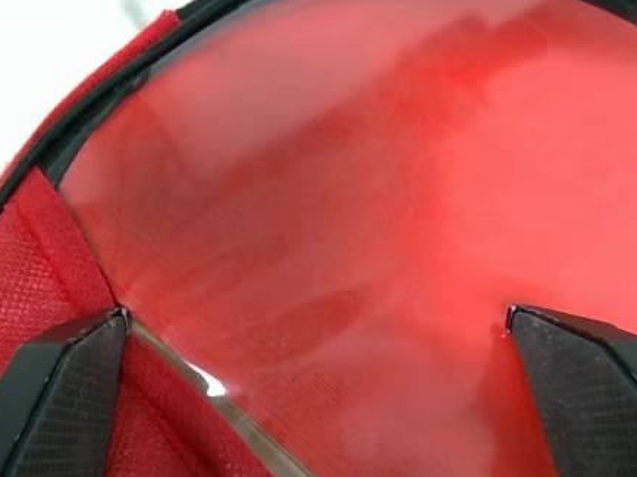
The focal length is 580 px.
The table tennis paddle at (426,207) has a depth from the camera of 117 millimetres.
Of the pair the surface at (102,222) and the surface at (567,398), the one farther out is the surface at (102,222).
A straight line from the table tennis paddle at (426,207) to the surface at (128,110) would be 62 millimetres long.
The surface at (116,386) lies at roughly 94 millimetres from the camera.
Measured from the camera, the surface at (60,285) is 100 millimetres away.
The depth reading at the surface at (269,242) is 109 millimetres.
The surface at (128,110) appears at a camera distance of 115 millimetres.
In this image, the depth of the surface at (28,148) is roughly 110 millimetres.
